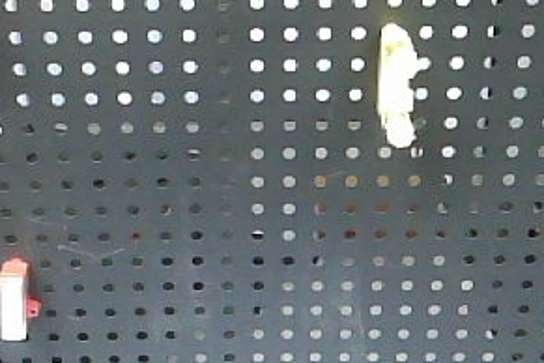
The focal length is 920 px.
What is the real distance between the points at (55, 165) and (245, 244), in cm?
10.5
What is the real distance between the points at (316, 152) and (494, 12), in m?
0.108
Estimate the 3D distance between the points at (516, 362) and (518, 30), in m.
0.194
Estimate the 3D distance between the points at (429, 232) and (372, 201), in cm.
3.4
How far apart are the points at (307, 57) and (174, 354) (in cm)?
18.7
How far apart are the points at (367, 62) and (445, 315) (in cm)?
15.3
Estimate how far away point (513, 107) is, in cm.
44.5
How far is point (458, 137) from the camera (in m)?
0.450
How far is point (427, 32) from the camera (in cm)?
42.7
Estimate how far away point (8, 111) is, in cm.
43.7
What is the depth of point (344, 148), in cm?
45.5
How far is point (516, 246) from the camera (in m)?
0.478
